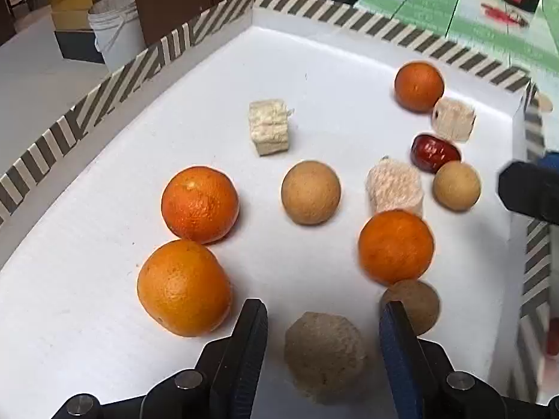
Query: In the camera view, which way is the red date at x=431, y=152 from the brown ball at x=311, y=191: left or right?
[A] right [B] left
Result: [A] right
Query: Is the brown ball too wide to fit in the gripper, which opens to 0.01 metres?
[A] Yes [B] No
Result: [A] Yes
